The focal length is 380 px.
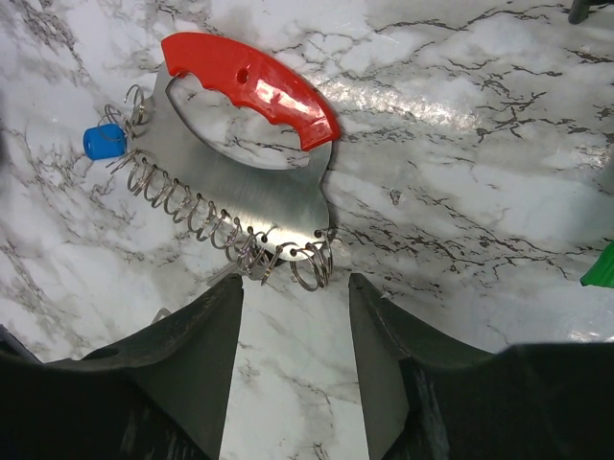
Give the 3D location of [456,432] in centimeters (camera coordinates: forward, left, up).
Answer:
(4.9, -1.9, -2.6)

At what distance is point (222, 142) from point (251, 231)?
53mm

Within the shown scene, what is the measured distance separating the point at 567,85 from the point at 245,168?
0.482ft

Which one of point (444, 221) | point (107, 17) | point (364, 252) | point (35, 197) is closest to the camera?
point (444, 221)

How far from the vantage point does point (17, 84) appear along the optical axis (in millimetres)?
304

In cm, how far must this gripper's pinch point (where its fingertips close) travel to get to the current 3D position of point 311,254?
4.5

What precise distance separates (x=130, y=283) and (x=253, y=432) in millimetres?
135

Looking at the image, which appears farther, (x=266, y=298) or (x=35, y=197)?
(x=35, y=197)

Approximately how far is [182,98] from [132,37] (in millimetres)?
57

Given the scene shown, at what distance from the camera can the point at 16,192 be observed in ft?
1.093

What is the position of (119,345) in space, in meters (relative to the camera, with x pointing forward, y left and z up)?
(0.080, 0.041, -0.024)

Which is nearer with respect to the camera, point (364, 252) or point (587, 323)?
point (587, 323)

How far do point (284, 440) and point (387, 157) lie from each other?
6.89 inches

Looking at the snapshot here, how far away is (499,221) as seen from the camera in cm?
14.9

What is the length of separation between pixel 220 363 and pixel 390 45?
0.141m

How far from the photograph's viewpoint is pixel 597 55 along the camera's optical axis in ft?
0.415

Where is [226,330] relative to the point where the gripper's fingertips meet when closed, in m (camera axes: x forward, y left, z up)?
(-0.031, 0.020, -0.011)

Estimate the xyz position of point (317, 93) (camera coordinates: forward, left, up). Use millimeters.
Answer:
(178, -4, 65)

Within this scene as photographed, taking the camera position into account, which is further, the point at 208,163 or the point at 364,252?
the point at 208,163

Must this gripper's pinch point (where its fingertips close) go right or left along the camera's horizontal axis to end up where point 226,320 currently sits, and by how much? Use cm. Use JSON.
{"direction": "left", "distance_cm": 2.0}

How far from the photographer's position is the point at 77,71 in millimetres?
264

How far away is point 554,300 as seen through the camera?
0.474 ft

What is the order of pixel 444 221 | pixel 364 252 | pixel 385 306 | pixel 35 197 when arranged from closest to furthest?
pixel 385 306
pixel 444 221
pixel 364 252
pixel 35 197

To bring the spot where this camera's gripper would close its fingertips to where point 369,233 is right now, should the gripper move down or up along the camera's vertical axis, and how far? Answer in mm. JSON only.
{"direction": "up", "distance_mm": 19}

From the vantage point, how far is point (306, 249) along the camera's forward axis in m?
0.193

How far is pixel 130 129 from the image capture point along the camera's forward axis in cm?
24.5

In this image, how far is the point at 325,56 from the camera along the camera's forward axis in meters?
0.173
